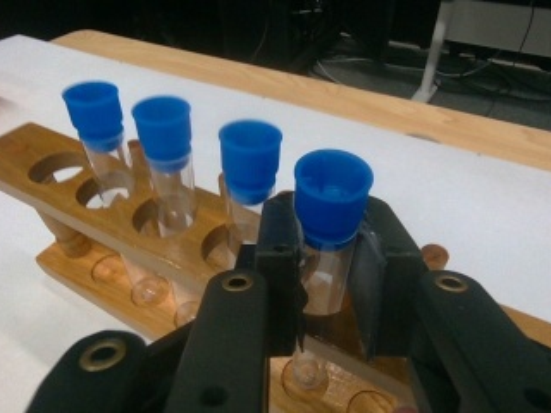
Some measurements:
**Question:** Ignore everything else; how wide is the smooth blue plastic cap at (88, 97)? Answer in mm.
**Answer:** 15

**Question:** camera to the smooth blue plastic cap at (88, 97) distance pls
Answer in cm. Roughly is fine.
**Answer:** 12

